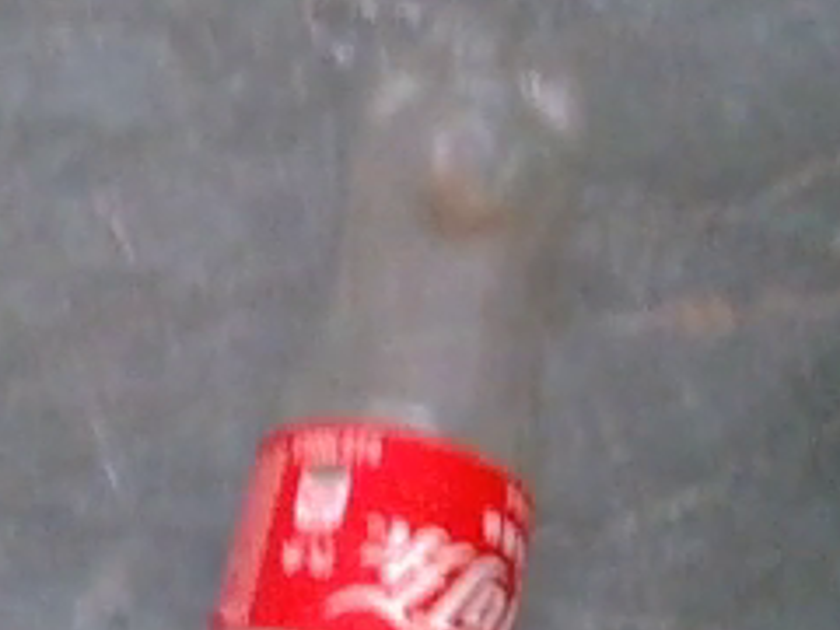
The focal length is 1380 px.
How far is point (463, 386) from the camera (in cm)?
29.8
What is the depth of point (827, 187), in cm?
36.9
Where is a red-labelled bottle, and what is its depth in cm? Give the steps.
Position in the image: (362, 624)
Opposite edges: (237, 550), (515, 605)
Apparent span = sqrt((515 - 237)**2 + (605 - 550)**2) = 283 px
True span ~ 5.6 cm
Depth = focal length * true span / apparent span = 1380 * 5.6 / 283 = 27.3 cm
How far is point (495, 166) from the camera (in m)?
0.329
